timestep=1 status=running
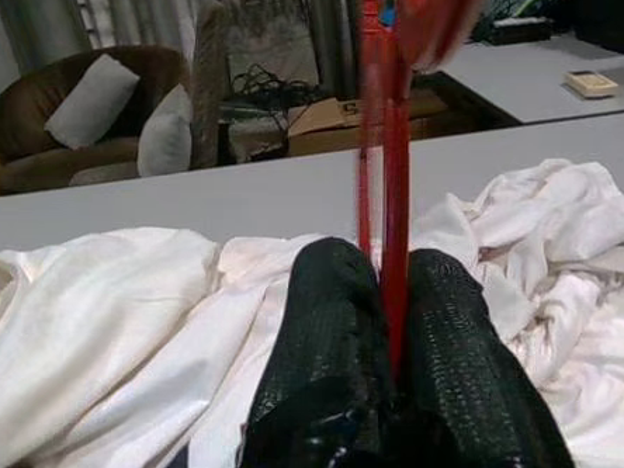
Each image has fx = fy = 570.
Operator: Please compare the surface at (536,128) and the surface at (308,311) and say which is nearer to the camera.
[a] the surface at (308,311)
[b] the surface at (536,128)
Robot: [a] the surface at (308,311)
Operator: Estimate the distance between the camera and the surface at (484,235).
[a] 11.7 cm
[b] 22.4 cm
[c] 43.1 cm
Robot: [c] 43.1 cm
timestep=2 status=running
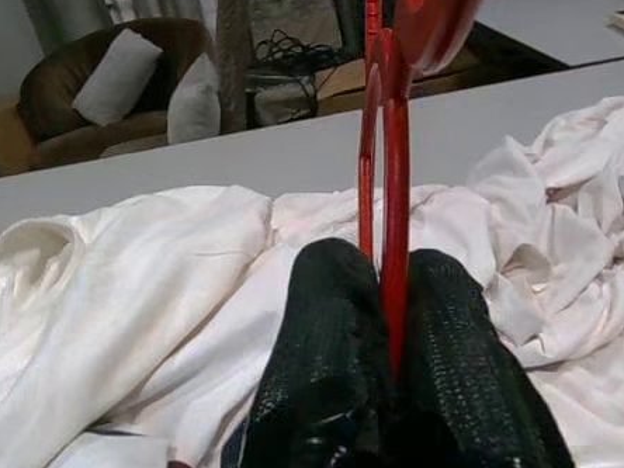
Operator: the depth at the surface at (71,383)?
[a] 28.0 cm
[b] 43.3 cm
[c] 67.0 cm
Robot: [a] 28.0 cm
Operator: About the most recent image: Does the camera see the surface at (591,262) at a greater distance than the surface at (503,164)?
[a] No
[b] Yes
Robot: [a] No
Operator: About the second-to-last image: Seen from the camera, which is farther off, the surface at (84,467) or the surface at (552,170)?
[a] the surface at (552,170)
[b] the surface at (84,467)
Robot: [a] the surface at (552,170)
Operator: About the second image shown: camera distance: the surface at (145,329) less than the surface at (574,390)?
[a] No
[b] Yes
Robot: [a] No
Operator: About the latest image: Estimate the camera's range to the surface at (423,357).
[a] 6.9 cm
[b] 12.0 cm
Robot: [a] 6.9 cm
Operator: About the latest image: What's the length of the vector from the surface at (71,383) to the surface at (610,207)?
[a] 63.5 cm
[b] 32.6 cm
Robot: [b] 32.6 cm
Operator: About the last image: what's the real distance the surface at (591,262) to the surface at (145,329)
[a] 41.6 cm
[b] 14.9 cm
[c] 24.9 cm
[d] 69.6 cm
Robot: [c] 24.9 cm
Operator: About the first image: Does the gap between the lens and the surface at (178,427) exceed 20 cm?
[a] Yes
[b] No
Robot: [a] Yes
